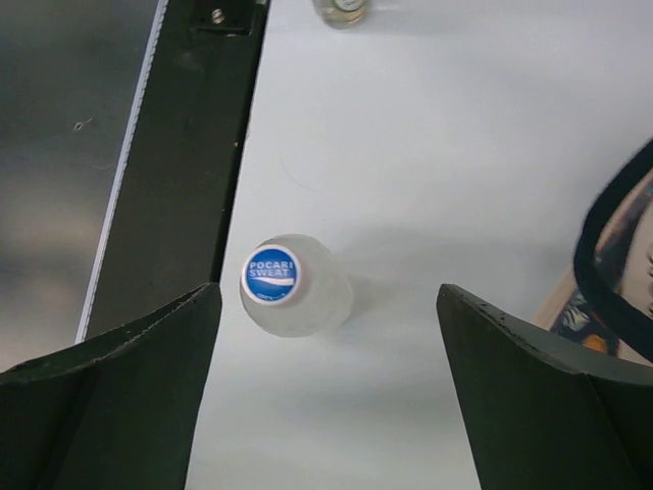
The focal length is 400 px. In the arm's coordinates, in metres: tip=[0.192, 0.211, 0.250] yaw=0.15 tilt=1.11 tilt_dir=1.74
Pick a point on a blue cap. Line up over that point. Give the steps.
Blue cap: pixel (270, 271)
Spot straight below the gripper: (343, 319)
Gap right in the picture ~ -0.028 m
Gap up in the picture ~ 0.014 m
Picture right, in the arm's axes = (cos(yaw), sin(yaw)) = (cos(0.15), sin(0.15)) = (0.989, 0.149)
Picture up, in the arm's axes = (-sin(yaw), cos(yaw)) = (-0.149, 0.989)
Move = gap right * picture right + gap up * picture up = -0.028 * (0.989, 0.149) + 0.014 * (-0.149, 0.989) = (-0.030, 0.010) m
Goal = tip + move = (0.192, 0.211) + (-0.030, 0.010) = (0.162, 0.221) m
Length of the move = sqrt((-0.030)**2 + 0.010**2) = 0.032 m
Lined up already (within 0.02 m)? 0.032 >= 0.02, so no
